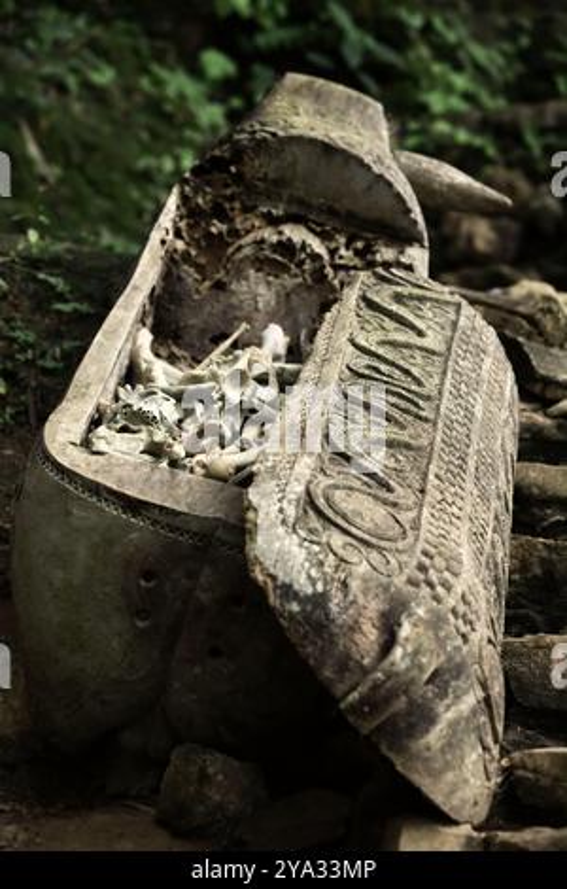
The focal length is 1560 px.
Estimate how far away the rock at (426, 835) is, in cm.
541.4
